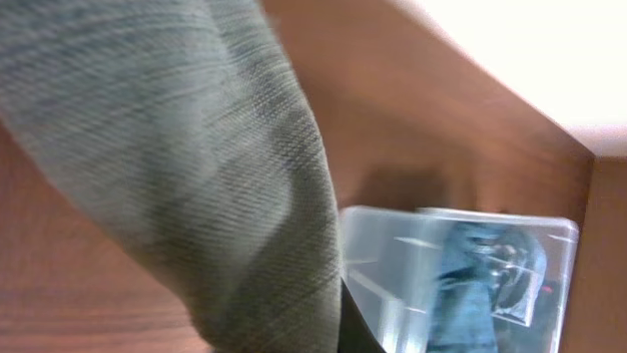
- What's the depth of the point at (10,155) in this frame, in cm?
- about 22.3 cm
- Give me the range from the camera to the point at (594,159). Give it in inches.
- about 38.1 in
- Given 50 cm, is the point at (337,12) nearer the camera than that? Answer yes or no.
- yes
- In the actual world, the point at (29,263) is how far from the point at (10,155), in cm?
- about 7.7 cm
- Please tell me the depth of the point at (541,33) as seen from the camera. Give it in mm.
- about 442 mm
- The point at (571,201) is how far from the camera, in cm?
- about 87.6 cm
